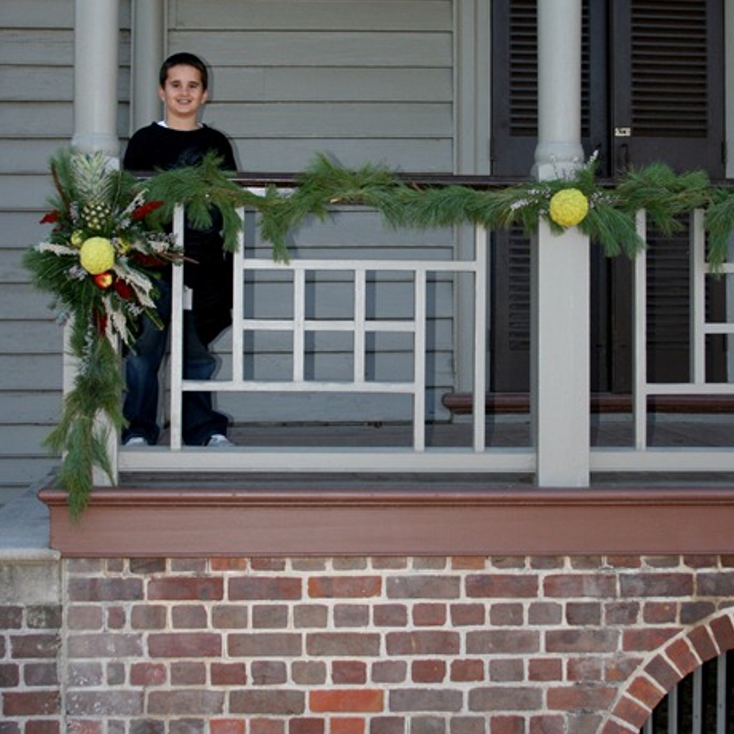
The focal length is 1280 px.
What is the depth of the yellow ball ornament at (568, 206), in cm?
395.6
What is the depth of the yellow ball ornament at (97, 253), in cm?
379.4
